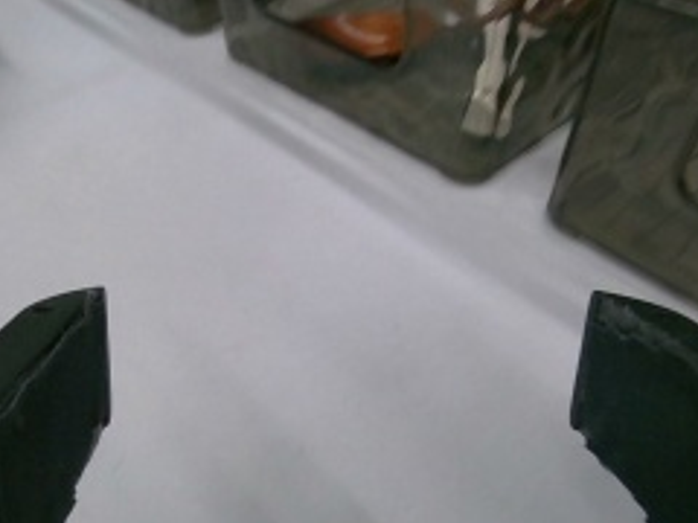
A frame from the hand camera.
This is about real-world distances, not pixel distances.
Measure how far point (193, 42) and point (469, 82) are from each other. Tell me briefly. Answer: Around 16.8 cm, point to point.
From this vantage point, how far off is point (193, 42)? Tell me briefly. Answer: 31.3 cm, roughly.
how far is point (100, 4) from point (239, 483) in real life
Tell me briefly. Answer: Straight line: 30.9 cm.
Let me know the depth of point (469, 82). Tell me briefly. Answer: It's about 20.4 cm away.
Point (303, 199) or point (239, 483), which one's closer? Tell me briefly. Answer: It's point (239, 483).
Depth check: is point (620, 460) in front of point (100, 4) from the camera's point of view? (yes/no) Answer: Yes
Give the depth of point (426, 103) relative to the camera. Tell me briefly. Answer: I'd estimate 22.0 cm.
